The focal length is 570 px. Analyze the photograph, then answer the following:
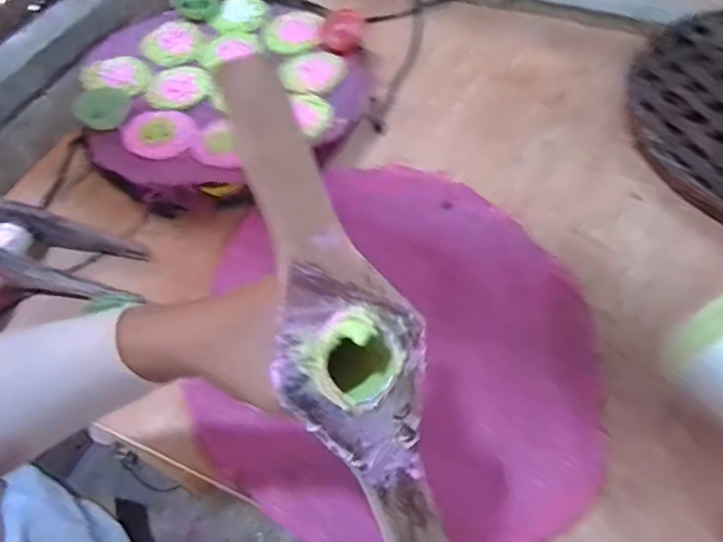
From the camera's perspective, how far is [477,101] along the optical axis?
2.413 feet

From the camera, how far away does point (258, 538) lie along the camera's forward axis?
1.33m

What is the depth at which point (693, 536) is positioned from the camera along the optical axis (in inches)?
17.58

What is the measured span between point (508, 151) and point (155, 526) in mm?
1213

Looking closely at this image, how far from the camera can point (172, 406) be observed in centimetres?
52.2

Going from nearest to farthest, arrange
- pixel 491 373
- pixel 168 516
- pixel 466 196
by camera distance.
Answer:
1. pixel 491 373
2. pixel 466 196
3. pixel 168 516

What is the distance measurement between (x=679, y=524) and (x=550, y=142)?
1.434ft

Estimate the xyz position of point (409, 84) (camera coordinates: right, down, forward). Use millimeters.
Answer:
(65, -251, 760)

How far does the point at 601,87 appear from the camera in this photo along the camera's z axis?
739 millimetres

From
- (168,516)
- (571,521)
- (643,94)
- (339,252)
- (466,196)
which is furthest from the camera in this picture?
(168,516)

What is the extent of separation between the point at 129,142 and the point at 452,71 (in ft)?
1.39

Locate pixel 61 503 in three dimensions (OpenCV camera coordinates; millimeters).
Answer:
(-560, 434, 1055)

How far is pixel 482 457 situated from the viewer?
47.7cm

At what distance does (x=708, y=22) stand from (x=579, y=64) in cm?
17.7

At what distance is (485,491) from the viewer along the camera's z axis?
458mm

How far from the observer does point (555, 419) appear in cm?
49.2

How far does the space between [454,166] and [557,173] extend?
122 mm

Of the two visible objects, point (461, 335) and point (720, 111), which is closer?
point (461, 335)

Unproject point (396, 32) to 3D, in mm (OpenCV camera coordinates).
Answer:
(50, -338, 802)

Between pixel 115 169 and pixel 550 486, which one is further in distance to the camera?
pixel 115 169

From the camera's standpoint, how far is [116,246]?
2.095ft

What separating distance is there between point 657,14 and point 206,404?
2.838 ft

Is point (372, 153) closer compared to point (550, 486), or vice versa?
point (550, 486)
